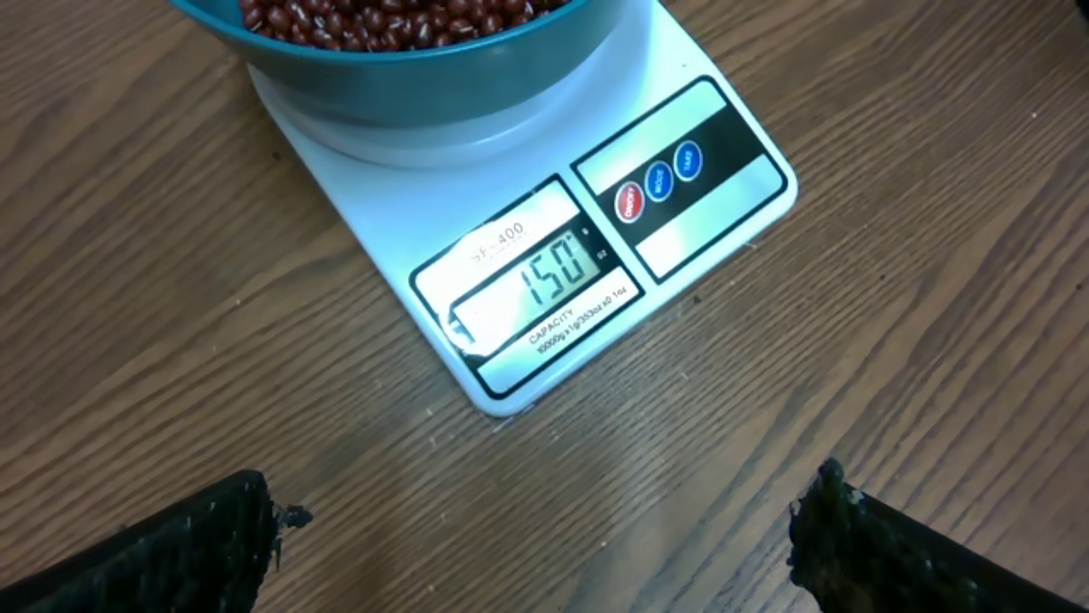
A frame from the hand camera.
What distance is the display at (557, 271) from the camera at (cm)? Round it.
Approximately 20 cm.
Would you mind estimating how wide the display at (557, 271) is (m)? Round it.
My estimate is 0.02 m.
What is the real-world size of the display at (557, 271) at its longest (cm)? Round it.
It measures roughly 5 cm.
